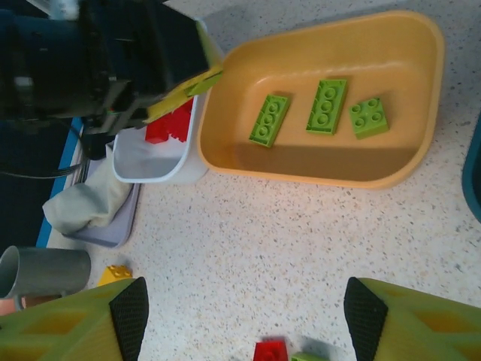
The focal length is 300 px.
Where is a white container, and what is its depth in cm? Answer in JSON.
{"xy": [150, 162], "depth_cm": 49.3}
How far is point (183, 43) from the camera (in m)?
0.19
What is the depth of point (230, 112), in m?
0.39
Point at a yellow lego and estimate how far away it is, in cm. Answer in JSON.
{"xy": [113, 274], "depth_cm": 43.9}
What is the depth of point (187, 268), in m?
0.40
